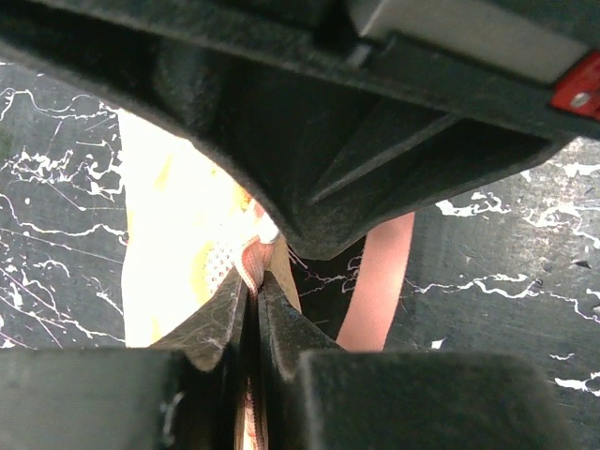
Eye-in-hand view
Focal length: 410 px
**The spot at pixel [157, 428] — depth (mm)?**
35 mm

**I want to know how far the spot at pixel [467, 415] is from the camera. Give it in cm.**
3.2 cm

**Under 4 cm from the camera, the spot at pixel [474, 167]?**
no

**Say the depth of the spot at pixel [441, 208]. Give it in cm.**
21.4 cm

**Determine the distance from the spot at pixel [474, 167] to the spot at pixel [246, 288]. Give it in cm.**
7.1 cm

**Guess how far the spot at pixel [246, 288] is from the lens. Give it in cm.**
12.3 cm

